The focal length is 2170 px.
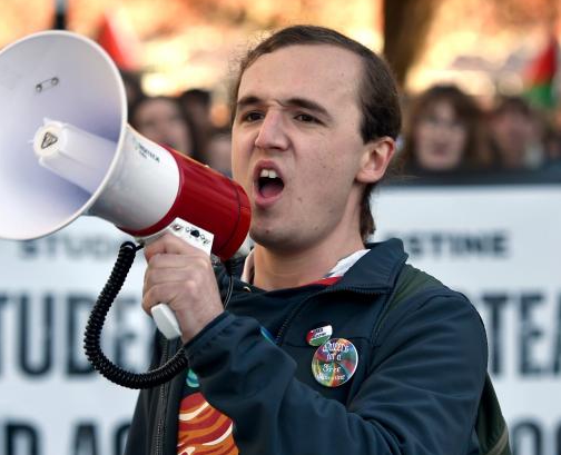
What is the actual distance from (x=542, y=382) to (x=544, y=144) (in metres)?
6.56

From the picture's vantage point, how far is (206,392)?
3318 mm

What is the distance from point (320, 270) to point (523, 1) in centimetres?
3593

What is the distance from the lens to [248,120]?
160 inches

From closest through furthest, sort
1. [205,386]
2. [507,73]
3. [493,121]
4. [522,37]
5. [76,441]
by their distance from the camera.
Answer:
1. [205,386]
2. [76,441]
3. [493,121]
4. [507,73]
5. [522,37]

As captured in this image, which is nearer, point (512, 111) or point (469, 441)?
point (469, 441)

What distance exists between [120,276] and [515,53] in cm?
3170

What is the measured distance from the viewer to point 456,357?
3.63 metres

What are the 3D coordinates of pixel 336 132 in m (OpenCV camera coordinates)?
(0.10, -0.17, 3.97)

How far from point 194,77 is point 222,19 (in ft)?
21.6

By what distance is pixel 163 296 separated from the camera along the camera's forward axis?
11.0 feet

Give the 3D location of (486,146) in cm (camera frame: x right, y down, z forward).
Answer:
(96, -38, 1014)

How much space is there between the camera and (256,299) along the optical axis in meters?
4.00

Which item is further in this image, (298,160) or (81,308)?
(81,308)

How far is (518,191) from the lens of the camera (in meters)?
8.07

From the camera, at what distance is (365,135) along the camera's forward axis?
4092mm

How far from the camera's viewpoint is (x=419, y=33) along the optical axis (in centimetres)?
2866

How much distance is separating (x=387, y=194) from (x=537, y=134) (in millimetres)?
5367

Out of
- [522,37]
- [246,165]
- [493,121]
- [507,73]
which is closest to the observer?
[246,165]

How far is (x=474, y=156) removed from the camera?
32.9 feet

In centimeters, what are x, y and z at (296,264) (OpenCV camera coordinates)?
(3, 7, 407)

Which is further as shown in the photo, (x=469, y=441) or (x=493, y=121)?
(x=493, y=121)

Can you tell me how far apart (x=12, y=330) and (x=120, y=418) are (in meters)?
0.50
